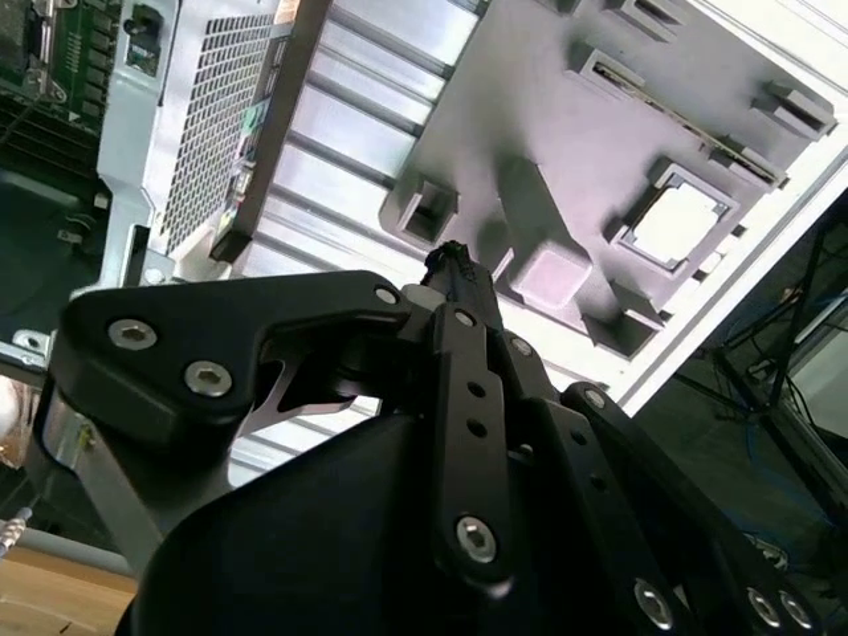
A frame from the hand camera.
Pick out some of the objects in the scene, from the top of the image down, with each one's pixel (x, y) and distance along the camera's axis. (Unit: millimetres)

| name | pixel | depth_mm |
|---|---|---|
| green circuit board | [77, 53] | 304 |
| metal server chassis | [481, 496] | 73 |

